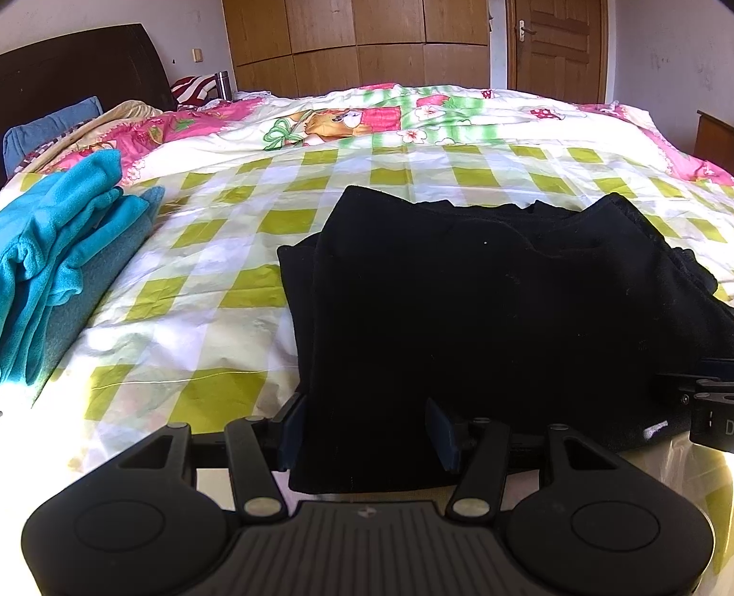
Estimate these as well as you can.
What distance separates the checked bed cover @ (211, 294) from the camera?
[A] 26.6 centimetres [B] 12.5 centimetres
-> [A]
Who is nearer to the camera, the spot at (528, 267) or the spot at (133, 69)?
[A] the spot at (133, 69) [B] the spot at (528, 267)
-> [B]
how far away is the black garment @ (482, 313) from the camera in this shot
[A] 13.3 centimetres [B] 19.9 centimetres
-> [B]
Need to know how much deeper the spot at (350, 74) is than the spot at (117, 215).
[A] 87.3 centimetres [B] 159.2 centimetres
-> [B]
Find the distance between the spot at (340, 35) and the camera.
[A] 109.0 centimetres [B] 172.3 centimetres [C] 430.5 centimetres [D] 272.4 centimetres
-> [B]
